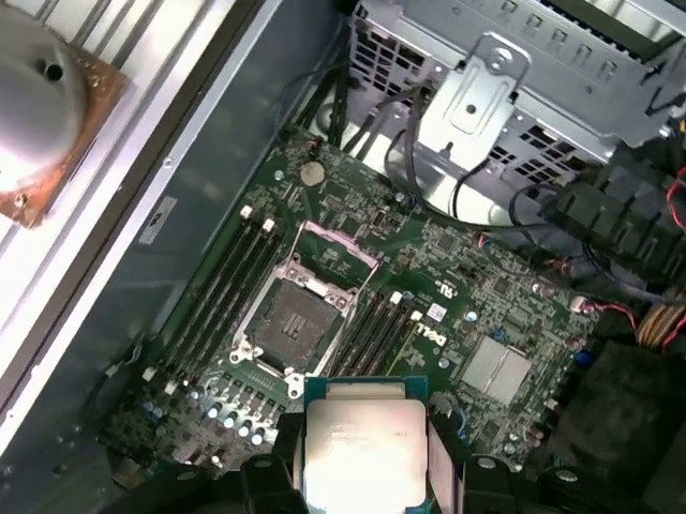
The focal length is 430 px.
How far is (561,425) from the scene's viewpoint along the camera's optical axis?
1.036ft

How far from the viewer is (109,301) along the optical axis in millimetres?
238

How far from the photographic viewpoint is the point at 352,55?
0.329 m

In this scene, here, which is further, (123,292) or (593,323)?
(593,323)

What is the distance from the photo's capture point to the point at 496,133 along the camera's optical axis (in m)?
0.272

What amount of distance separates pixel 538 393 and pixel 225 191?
29.7 centimetres

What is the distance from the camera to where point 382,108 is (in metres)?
0.365

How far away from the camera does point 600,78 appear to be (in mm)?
273

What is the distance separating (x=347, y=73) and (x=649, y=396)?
1.051 feet

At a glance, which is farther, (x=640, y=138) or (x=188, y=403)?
(x=188, y=403)

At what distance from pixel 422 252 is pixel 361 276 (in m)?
0.054

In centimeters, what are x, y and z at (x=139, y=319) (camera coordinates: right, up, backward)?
(-14.4, -4.2, -30.3)

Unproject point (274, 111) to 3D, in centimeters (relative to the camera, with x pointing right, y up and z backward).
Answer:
(-4.9, 11.0, -31.3)

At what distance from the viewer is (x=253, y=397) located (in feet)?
1.127

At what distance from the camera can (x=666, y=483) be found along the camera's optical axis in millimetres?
224

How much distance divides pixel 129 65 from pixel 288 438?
1.228ft
